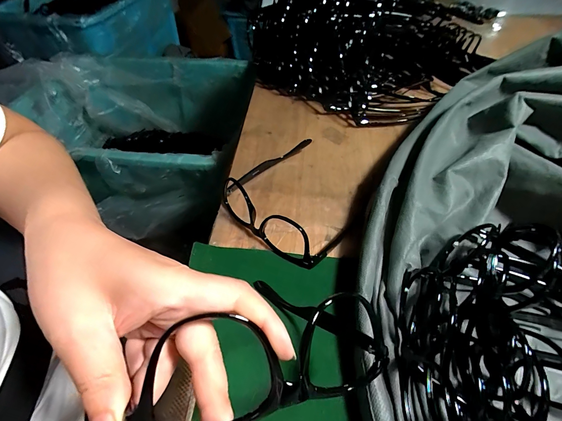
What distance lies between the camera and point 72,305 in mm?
127

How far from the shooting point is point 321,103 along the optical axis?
49.7cm

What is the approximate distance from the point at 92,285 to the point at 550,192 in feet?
1.326

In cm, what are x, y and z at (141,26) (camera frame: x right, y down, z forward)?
(-56.2, -74.0, 117.6)

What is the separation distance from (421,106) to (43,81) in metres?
0.961

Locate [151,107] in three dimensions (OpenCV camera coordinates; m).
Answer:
(-0.430, -0.343, 0.970)

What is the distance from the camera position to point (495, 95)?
0.382 meters

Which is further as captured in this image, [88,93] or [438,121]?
[88,93]

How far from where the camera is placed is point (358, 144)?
434mm

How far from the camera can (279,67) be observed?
495 millimetres

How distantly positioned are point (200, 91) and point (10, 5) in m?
0.860

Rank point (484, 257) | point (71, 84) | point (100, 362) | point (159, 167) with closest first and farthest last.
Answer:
point (100, 362), point (484, 257), point (159, 167), point (71, 84)

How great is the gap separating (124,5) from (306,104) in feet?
3.187

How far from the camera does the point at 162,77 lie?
0.905m

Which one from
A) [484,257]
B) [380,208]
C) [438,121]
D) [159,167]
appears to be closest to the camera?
[484,257]

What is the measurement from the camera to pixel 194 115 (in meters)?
0.984

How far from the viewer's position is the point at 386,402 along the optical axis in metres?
0.212

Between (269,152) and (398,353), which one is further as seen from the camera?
(269,152)

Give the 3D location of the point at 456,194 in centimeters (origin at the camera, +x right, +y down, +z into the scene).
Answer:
(18.2, -1.7, 30.4)

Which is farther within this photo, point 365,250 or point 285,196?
point 285,196

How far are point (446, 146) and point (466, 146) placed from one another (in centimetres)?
2.4

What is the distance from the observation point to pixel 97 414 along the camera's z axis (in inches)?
4.82

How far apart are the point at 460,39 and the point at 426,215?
18.81 inches
